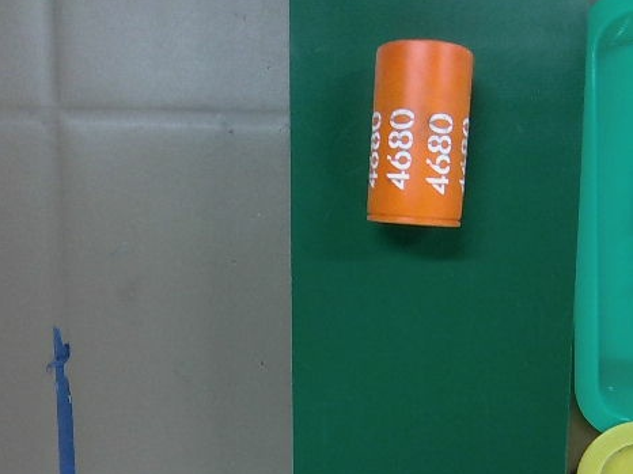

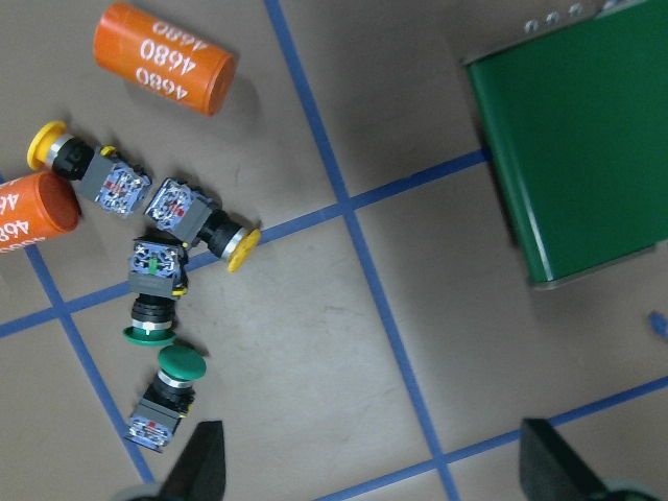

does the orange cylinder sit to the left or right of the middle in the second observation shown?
left
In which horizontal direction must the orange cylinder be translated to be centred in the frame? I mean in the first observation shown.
left
